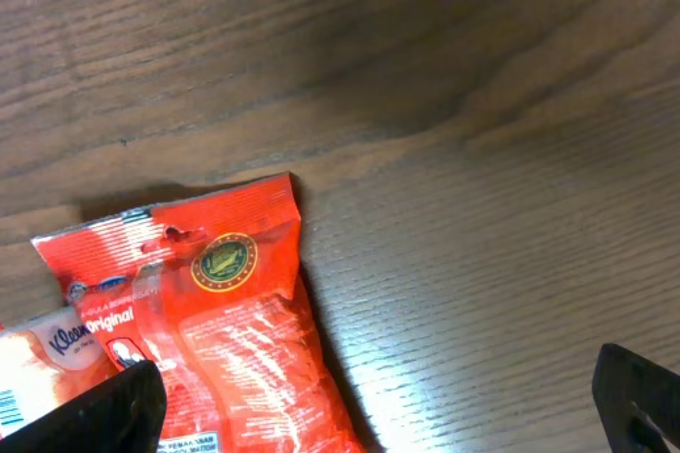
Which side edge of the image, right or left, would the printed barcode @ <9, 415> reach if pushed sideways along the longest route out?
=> right
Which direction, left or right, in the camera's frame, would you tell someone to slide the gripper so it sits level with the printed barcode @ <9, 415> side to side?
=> left
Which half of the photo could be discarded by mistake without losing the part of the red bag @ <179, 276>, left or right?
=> right
